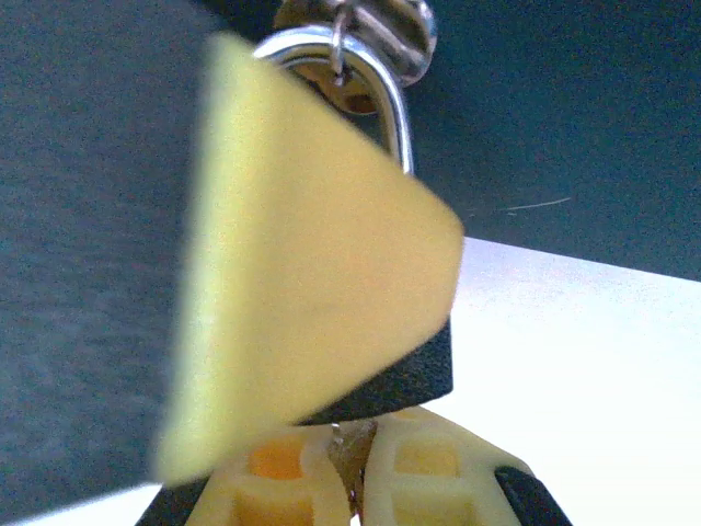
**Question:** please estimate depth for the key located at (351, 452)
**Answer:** Approximately 7.0 cm

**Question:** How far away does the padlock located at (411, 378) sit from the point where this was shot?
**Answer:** Approximately 6.2 cm

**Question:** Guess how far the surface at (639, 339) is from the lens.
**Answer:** Approximately 16.9 cm

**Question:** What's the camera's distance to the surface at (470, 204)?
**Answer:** Approximately 15.5 cm

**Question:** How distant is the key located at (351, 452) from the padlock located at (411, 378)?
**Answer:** Approximately 1.9 cm

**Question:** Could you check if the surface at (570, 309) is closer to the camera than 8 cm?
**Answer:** No

